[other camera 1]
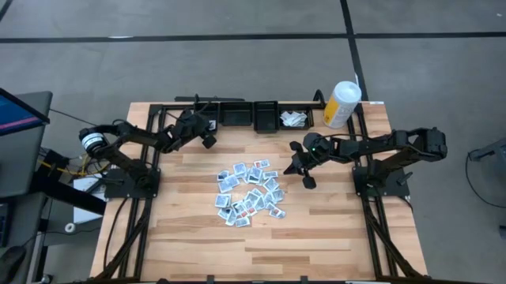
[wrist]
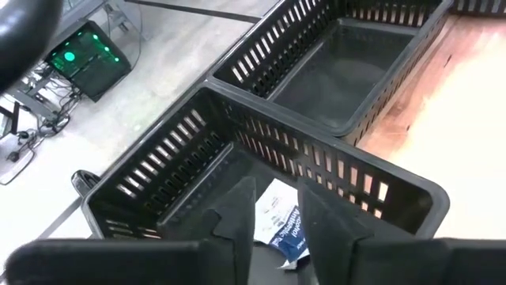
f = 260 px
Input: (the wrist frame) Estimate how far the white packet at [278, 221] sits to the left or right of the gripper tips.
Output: Around 0.005 m right.
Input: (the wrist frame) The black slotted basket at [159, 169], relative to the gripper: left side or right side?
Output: I'm going with left.
